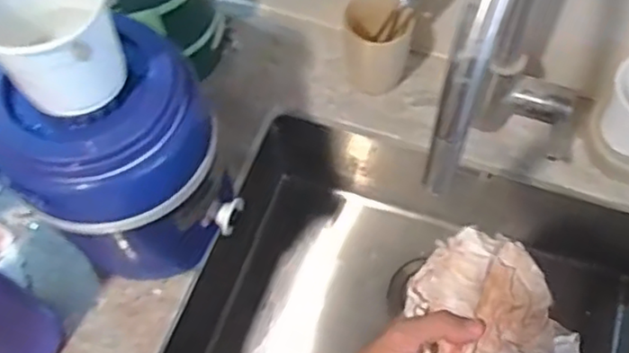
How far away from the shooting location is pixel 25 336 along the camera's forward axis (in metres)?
0.618

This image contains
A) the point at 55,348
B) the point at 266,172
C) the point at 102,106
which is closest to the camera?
the point at 102,106

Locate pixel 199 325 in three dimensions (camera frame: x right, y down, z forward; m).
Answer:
(-0.148, 0.198, 0.863)

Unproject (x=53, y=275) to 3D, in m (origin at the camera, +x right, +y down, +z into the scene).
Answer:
(-0.264, 0.104, 0.696)

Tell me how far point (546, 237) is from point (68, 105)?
75.2 centimetres

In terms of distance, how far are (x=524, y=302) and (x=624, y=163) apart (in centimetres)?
33.7

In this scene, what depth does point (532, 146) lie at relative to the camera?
2.490 feet

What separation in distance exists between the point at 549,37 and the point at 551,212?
1.077 feet

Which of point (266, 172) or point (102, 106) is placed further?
point (266, 172)

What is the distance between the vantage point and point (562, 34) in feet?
2.381

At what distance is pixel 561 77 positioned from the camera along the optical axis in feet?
2.534

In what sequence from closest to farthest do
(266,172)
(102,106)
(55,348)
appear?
(102,106), (55,348), (266,172)

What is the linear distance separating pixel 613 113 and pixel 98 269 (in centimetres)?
58.6

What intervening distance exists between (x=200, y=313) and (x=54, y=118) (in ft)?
1.353

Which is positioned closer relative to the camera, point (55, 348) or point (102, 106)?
point (102, 106)

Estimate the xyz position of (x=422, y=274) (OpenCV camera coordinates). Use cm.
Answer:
(8.8, 7.9, 51.2)

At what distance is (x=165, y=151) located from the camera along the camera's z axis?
539mm

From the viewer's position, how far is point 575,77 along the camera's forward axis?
0.762 m

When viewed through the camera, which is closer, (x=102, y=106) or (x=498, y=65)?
(x=102, y=106)

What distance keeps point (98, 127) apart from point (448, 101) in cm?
27.7

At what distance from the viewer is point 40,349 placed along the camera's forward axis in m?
0.643

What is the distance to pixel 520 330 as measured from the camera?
0.453 m

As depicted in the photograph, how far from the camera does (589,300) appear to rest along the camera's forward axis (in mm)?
978
